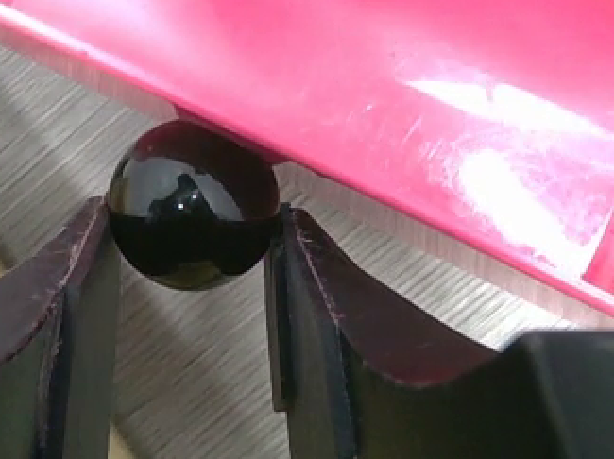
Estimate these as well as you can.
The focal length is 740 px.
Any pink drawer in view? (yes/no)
Yes.
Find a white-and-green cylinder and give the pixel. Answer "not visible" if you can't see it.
not visible
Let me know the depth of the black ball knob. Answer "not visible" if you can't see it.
12.9 cm.
